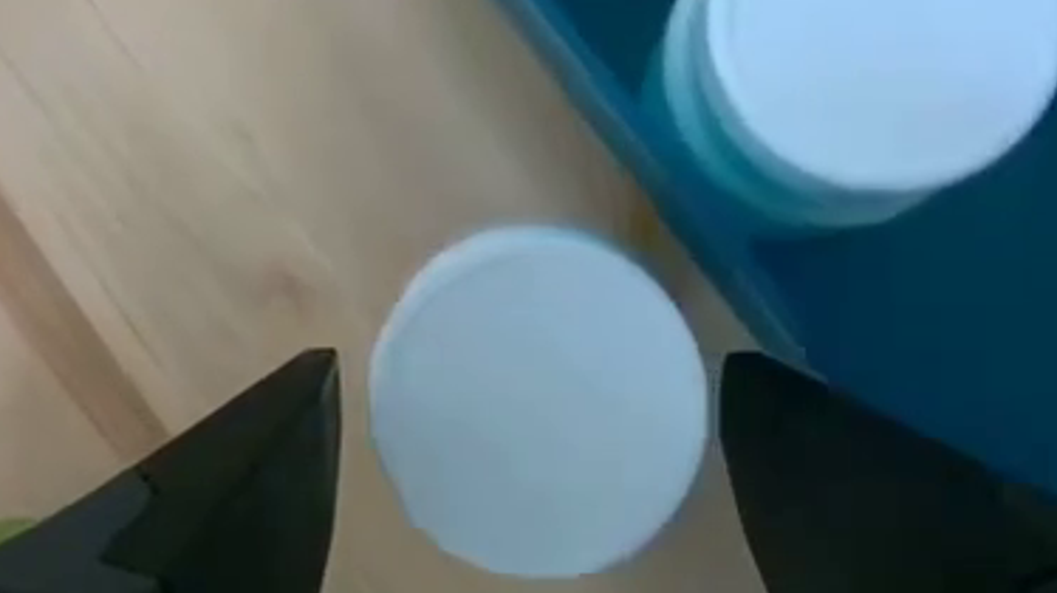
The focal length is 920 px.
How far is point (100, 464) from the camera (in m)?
0.170
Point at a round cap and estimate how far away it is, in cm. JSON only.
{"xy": [399, 408], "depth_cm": 9.6}
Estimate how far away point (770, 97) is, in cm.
9.1
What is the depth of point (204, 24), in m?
0.171
